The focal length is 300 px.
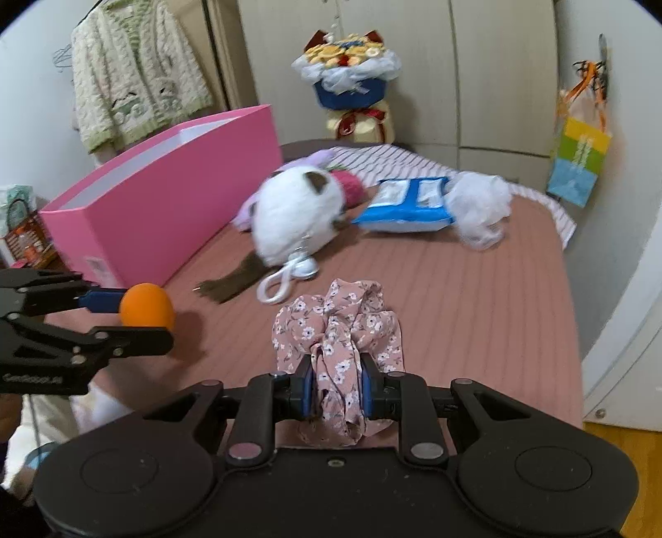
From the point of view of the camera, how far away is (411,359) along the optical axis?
0.595 ft

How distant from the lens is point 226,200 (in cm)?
33.2

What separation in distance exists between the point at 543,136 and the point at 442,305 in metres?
1.003

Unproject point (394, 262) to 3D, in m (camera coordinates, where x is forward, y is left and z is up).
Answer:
(0.249, -0.048, 0.024)

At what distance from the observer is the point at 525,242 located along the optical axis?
0.255 metres

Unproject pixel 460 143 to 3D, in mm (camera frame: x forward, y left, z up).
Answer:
(901, -428, 507)

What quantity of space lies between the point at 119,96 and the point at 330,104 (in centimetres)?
77.9

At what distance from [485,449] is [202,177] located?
327 millimetres

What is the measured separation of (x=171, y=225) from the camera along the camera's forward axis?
265 millimetres

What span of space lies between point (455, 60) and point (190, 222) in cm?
93.6

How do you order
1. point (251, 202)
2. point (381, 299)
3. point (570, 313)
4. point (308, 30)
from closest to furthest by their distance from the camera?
point (381, 299) → point (570, 313) → point (251, 202) → point (308, 30)

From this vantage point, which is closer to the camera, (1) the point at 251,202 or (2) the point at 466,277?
(2) the point at 466,277

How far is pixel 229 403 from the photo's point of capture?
0.085 meters

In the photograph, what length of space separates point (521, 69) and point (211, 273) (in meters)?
1.052

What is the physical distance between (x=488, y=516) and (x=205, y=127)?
0.542 meters

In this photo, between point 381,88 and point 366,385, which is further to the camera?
point 381,88

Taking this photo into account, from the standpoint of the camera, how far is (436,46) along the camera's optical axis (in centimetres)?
69.2

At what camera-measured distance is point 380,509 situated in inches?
1.64

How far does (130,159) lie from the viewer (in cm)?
36.7

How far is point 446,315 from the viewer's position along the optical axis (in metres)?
0.203

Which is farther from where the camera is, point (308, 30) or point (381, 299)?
point (308, 30)

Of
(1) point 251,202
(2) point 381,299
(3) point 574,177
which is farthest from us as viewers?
(3) point 574,177

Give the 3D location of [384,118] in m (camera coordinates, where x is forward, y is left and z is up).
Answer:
(0.756, -0.139, 0.486)
